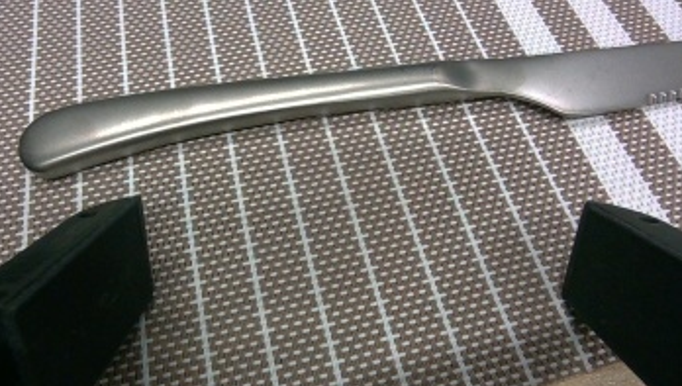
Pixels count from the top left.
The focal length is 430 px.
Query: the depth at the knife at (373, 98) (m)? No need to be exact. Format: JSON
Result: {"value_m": 0.11}
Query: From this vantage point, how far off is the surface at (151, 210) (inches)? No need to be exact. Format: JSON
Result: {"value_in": 4}
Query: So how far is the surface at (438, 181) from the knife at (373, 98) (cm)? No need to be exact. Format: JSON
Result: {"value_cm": 3}
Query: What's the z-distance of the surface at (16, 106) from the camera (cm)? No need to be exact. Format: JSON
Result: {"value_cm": 11}
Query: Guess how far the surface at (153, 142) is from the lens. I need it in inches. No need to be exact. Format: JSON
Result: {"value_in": 4}
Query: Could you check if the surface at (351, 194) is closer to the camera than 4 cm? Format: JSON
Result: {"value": false}
